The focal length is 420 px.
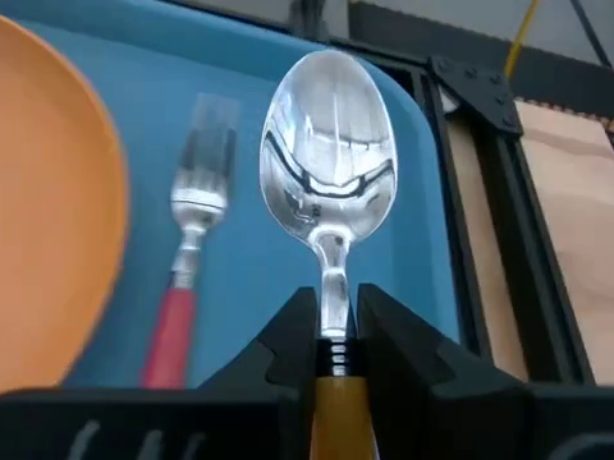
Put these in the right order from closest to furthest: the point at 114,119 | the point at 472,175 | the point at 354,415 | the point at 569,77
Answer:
the point at 354,415 < the point at 114,119 < the point at 472,175 < the point at 569,77

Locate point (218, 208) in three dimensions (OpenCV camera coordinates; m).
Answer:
(-0.043, -0.010, 0.196)

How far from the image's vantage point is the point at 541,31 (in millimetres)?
2284

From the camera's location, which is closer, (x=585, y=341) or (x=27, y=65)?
(x=27, y=65)

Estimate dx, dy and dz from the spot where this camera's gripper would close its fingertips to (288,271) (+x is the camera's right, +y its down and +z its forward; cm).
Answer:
(-1.4, 0.1, 8.7)

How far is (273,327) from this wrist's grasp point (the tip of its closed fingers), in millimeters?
33

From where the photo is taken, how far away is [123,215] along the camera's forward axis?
0.150 metres

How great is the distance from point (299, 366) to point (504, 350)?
17.3cm

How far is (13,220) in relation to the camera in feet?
0.511

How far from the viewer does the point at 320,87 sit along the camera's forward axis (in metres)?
0.121

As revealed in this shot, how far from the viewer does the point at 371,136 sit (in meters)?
0.119

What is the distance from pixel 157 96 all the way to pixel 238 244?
97mm

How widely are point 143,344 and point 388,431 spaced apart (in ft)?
0.397

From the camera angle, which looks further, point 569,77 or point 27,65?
point 569,77

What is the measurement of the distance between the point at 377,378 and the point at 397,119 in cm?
20.0

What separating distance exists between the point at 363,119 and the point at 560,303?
169mm

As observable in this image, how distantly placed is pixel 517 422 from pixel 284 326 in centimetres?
4.8

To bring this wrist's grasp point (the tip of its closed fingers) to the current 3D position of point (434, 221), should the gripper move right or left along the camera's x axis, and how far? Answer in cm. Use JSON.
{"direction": "right", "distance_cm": 5.9}

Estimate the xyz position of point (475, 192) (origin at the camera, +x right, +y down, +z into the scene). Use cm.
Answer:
(9.9, -2.2, 24.8)

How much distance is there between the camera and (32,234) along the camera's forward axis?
155mm

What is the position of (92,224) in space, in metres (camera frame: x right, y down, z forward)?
(-0.083, -0.002, 0.155)

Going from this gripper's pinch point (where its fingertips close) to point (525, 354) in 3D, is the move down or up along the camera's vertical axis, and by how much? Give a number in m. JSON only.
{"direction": "down", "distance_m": 0.043}

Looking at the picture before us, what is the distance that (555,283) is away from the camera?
22.5cm

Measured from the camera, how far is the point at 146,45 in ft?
0.762

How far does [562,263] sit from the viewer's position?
9.54 inches

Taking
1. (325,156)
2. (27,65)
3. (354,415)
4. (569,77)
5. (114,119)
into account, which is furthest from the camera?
(569,77)

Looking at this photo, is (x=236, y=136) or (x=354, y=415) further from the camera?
(x=236, y=136)
